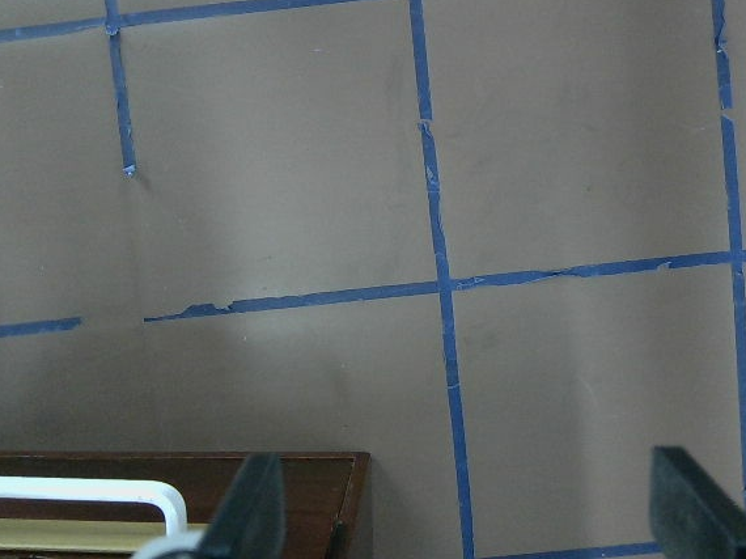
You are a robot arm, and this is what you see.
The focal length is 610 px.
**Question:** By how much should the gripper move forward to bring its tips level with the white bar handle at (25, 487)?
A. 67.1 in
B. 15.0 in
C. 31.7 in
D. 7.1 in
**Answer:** D. 7.1 in

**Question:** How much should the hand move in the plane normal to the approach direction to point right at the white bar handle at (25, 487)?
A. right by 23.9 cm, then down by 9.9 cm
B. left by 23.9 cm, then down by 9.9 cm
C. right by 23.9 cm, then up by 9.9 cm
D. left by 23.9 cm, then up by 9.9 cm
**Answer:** B. left by 23.9 cm, then down by 9.9 cm

